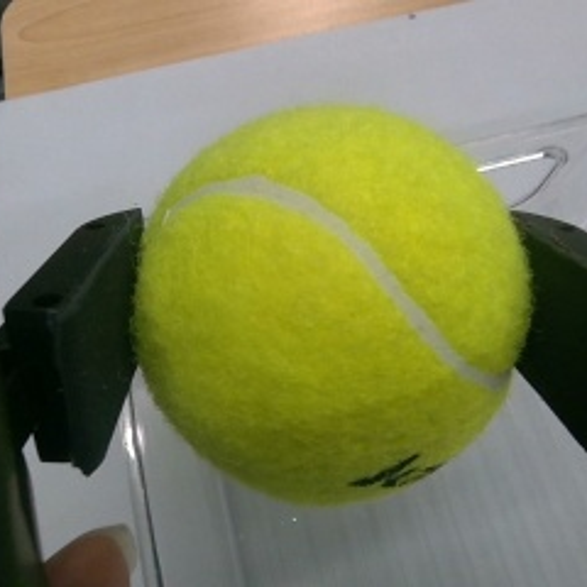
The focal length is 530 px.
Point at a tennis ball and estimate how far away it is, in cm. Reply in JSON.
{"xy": [333, 297], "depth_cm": 7.6}
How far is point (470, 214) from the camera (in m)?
0.083
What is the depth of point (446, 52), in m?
0.238
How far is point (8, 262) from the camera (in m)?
0.207
